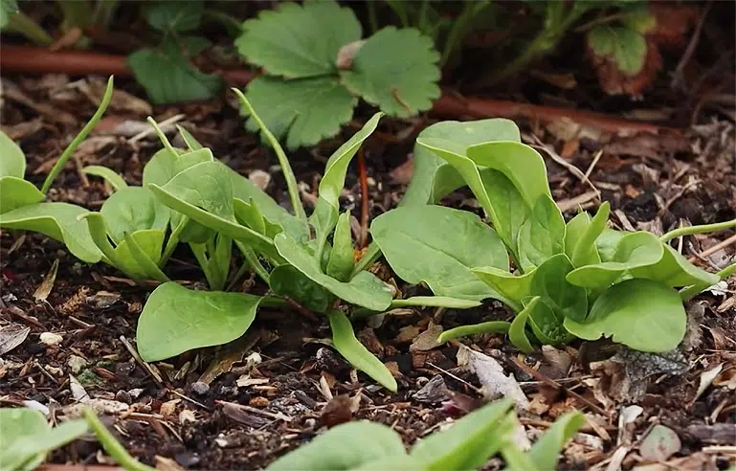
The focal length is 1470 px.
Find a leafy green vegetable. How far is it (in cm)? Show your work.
Position in the image: (439, 249)
Opposite edges: (371, 224), (506, 270)
Apparent size = sqrt((506 - 371)**2 + (270 - 224)**2) = 143 px
Real size ~ 6.3 cm
Distance from the camera = focal length * real size / apparent size = 1470 * 6.3 / 143 = 64.8 cm
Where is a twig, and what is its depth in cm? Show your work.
Position in the image: (363, 199)
Opposite edges: (362, 147), (363, 247)
Apparent size = sqrt((363 - 362)**2 + (247 - 147)**2) = 100 px
Real size ~ 5.0 cm
Distance from the camera = focal length * real size / apparent size = 1470 * 5.0 / 100 = 73.5 cm
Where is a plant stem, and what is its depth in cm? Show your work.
Position in the image: (280, 158)
Opposite edges: (236, 88), (307, 223)
Apparent size = sqrt((307 - 236)**2 + (223 - 88)**2) = 153 px
Real size ~ 7.2 cm
Distance from the camera = focal length * real size / apparent size = 1470 * 7.2 / 153 = 69.2 cm
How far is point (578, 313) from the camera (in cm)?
62.3
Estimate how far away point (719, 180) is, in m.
0.78
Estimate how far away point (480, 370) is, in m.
0.63
